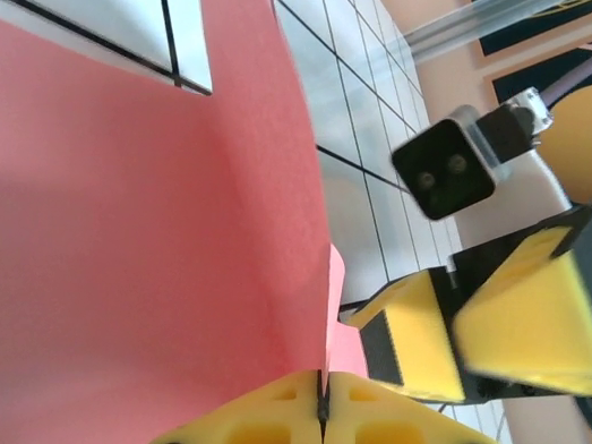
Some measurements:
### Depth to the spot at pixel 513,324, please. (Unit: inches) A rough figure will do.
The depth is 5 in.

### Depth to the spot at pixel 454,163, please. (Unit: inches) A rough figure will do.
The depth is 8 in.

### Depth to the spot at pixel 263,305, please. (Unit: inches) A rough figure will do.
The depth is 7 in.

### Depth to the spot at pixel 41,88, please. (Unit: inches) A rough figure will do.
The depth is 5 in.

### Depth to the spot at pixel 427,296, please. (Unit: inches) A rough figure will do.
The depth is 8 in.

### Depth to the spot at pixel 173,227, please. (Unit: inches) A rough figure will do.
The depth is 6 in.

